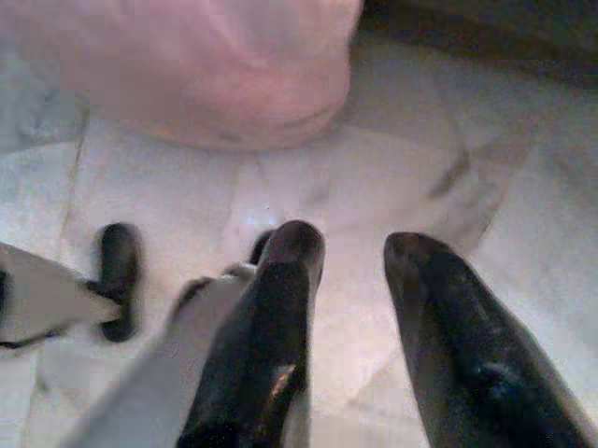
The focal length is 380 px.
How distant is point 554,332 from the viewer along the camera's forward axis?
63.1 centimetres

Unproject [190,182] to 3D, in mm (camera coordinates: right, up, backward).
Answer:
(-186, 63, -642)

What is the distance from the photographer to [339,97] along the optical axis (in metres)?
0.468

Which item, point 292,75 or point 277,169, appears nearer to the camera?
point 292,75

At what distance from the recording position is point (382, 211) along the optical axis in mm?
625

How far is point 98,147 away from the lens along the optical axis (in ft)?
2.099

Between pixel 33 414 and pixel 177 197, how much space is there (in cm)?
44.9

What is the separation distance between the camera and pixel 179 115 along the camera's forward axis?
437 mm

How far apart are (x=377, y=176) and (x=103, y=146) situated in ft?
1.523

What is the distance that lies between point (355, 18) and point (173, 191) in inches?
17.08

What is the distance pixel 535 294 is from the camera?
0.634 metres

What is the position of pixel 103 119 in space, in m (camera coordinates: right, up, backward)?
(-0.332, 0.169, -0.638)

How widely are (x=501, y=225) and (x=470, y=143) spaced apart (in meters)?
0.148

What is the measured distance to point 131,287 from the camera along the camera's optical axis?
61.7 centimetres

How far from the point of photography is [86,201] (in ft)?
2.107

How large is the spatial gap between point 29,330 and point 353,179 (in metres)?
0.471

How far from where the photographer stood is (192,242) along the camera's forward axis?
64.4cm

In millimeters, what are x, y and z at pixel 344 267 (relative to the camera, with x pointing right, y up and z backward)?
(73, -78, -620)

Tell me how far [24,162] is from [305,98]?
0.532 metres

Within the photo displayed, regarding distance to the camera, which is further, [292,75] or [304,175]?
[304,175]

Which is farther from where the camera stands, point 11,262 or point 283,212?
point 283,212
